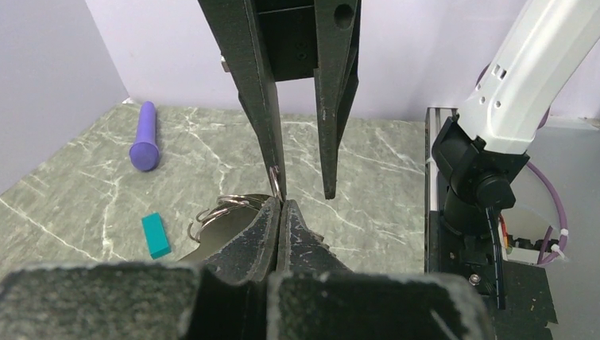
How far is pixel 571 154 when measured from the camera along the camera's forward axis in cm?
53.3

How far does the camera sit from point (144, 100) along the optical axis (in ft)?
2.798

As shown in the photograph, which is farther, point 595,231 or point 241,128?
point 241,128

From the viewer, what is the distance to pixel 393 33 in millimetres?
593

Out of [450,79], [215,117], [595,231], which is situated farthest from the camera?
[215,117]

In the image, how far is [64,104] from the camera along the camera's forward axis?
2.270 ft

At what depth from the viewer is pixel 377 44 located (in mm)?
614

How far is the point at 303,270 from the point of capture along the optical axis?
0.077 meters

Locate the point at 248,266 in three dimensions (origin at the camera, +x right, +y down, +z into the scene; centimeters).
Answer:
(-1.2, 2.2, 7.8)

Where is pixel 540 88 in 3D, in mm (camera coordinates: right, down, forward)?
(211, -71, 298)

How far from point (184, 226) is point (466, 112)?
397mm

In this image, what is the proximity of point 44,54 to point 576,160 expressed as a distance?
3.092 ft

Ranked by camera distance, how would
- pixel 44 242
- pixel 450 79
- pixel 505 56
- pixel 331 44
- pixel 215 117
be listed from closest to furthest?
pixel 331 44 < pixel 505 56 < pixel 44 242 < pixel 450 79 < pixel 215 117

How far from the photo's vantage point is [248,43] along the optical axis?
0.472 feet

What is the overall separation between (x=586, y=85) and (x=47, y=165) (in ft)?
3.214

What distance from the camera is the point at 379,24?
1.932 feet

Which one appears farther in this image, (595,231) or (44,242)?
(44,242)

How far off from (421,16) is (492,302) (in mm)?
442

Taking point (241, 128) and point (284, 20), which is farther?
point (241, 128)

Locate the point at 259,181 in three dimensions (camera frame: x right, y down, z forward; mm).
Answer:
(-66, 19, 559)

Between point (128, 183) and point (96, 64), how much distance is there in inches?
13.58

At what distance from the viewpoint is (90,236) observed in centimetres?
50.3

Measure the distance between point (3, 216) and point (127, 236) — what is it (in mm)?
242
